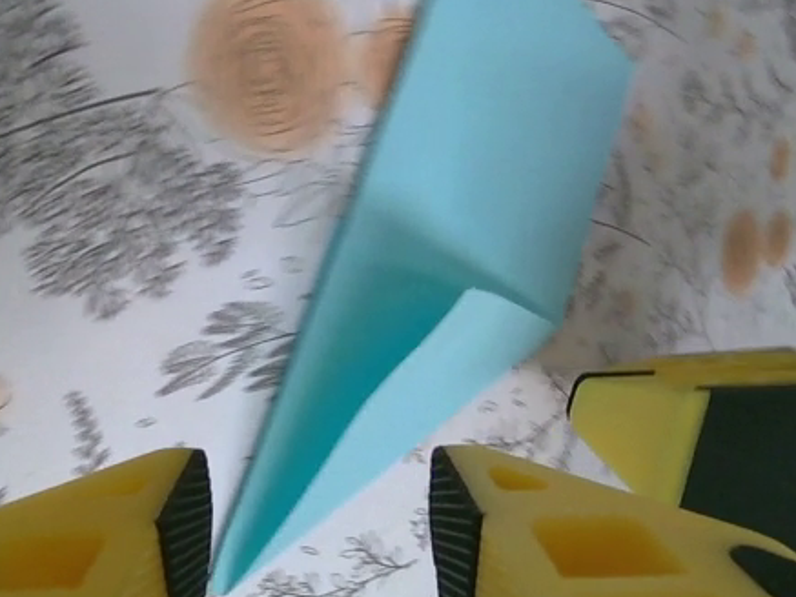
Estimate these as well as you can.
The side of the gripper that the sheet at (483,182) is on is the right.
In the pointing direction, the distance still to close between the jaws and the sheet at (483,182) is 125 mm.
